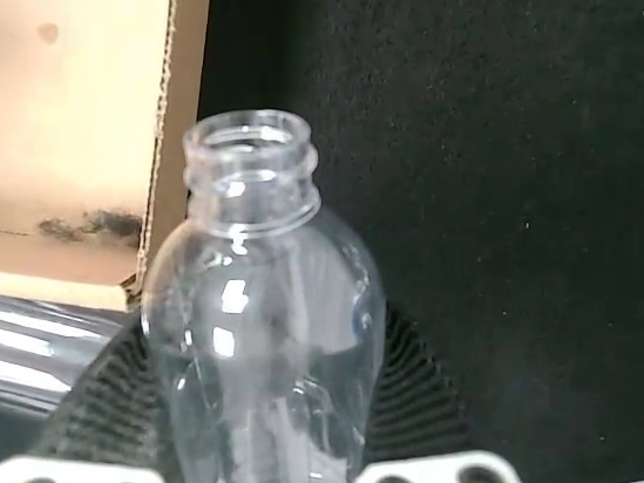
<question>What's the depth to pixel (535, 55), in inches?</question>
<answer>6.8</answer>
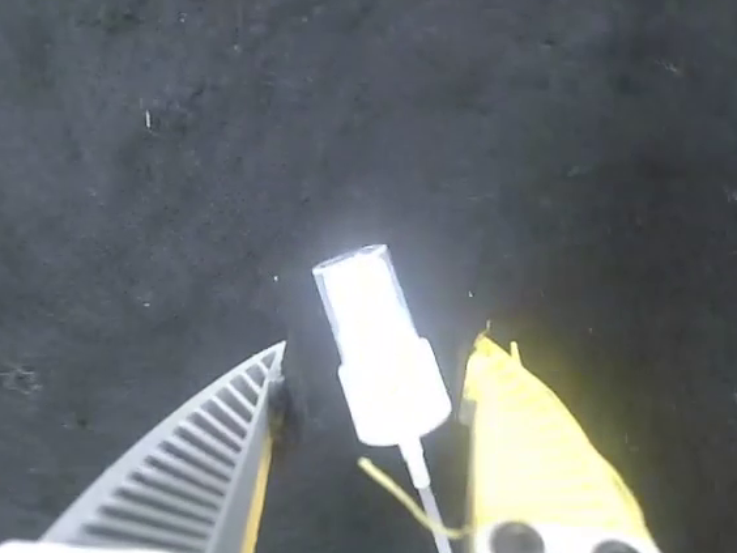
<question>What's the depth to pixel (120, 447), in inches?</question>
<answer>5.9</answer>
